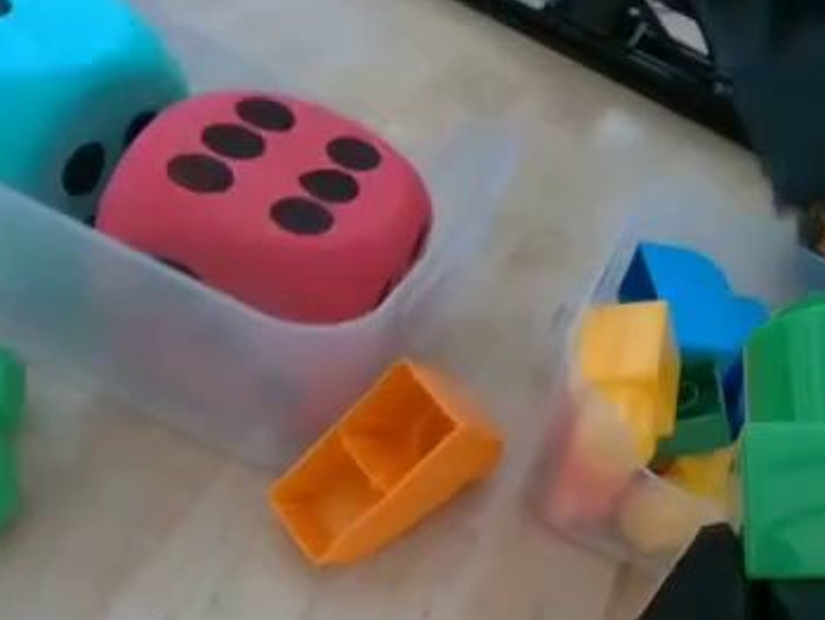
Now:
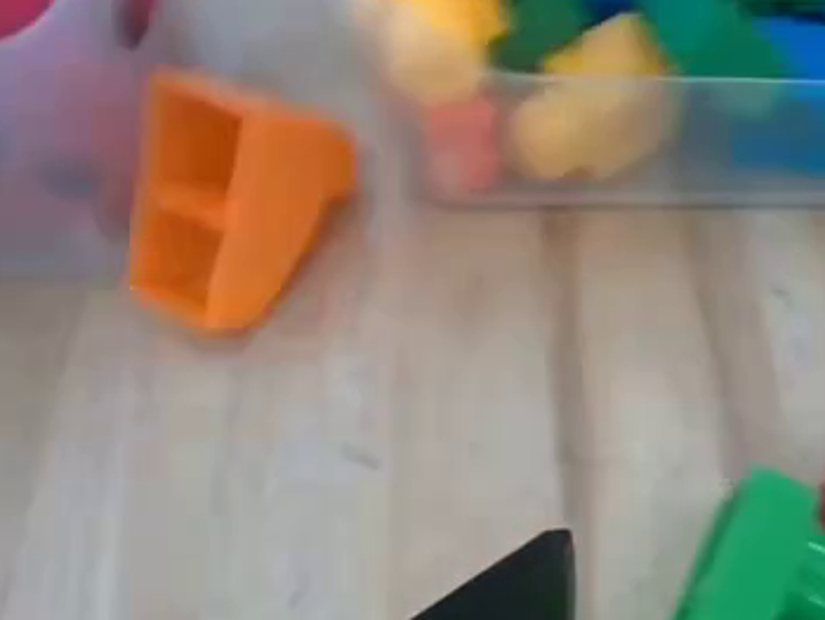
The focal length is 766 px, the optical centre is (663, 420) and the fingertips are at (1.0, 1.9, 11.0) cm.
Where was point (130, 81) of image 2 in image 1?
[377, 357]
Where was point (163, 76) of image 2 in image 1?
[407, 366]
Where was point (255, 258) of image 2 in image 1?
[389, 519]
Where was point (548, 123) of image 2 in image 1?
[657, 511]
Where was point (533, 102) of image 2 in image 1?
[654, 494]
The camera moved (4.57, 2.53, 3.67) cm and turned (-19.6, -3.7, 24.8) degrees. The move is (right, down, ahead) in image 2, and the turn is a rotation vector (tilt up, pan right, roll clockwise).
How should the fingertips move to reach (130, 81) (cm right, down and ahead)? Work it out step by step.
Match in image 1: (377, 357)
Lens distortion: small
With the camera's turn undone = (377, 357) rotated by (19.6, 3.7, -24.8) degrees = (358, 214)
Shift in x = 358 - 130 = 228 px
Pixels from centre = 358 - 663 = -305 px
Depth = (focal length * move right - pixels from centre * move ahead) / shift = (766 * 4.57 - (-305) * 3.67) / 228 = (3500.62 - (-1119.35)) / 228 = 4619.97 / 228 = 20.3 cm
Right of the camera ≈ -14.3 cm
Down from the camera ≈ -9.1 cm
From the fingertips = (right, down, depth) - fingertips = (-14.3, -9.1, 20.3) - (1.0, 1.9, 11.0) = (-15.3, -11.0, 9.3) cm
Between the fingers? no
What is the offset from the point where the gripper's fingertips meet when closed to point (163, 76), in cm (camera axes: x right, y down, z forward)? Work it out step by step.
Match in image 1: (407, 366)
Lens distortion: small
With the camera's turn undone = (407, 366) rotated by (19.6, 3.7, -24.8) degrees = (390, 210)
Shift in x = 390 - 163 = 227 px
Pixels from centre = 390 - 663 = -273 px
Depth = (focal length * move right - pixels from centre * move ahead) / shift = (766 * 4.57 - (-273) * 3.67) / 227 = (3500.62 - (-1001.91)) / 227 = 4502.53 / 227 = 19.8 cm
Right of the camera ≈ -13.1 cm
Down from the camera ≈ -9.0 cm
From the fingertips = (right, down, depth) - fingertips = (-13.1, -9.0, 19.8) - (1.0, 1.9, 11.0) = (-14.1, -10.9, 8.8) cm
Between the fingers? no
